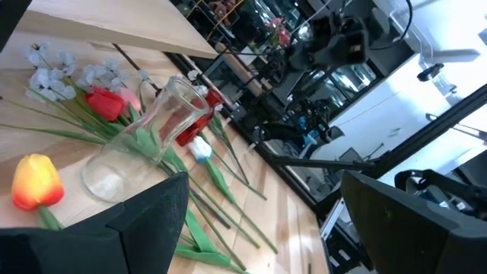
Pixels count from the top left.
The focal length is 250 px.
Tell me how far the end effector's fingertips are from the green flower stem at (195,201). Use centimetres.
25.9

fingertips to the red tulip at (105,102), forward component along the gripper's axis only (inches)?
8.3

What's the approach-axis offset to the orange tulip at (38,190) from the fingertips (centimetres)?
6.7

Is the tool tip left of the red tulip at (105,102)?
No.

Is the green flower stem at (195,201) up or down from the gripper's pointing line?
down

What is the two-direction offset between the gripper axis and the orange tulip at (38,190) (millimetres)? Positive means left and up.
(+171, -47)

